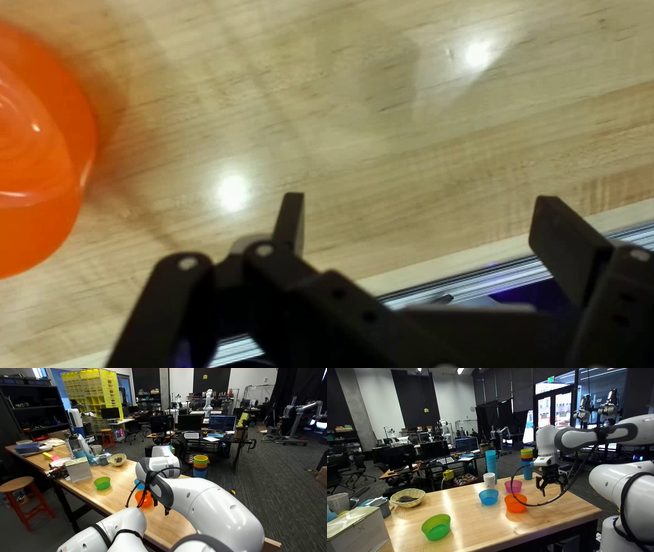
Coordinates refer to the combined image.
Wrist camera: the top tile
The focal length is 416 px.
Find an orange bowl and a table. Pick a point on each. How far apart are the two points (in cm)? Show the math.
Orange bowl: at (28, 146), depth ~ 19.0 cm
Table: at (343, 107), depth ~ 20.5 cm
Difference in the image plane ~ 14.5 cm
Depth difference = 20.5 - 19.0 = 1.5 cm
Total distance = sqrt(difference in the image plane**2 + depth difference**2) = sqrt(14.5**2 + 1.5**2) = 14.6 cm
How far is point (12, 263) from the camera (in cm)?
20.0
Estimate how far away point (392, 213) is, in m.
0.240
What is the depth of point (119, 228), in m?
0.227
